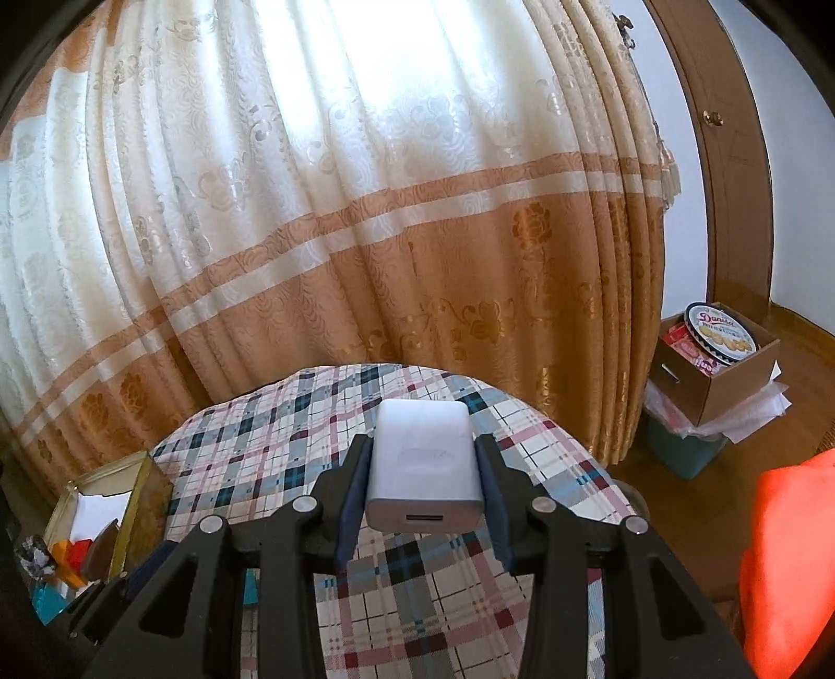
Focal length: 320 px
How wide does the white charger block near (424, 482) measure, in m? It's about 0.037 m across.
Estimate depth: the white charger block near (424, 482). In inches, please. It's 3.9 in away.
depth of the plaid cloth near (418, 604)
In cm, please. 13.3 cm from the camera.
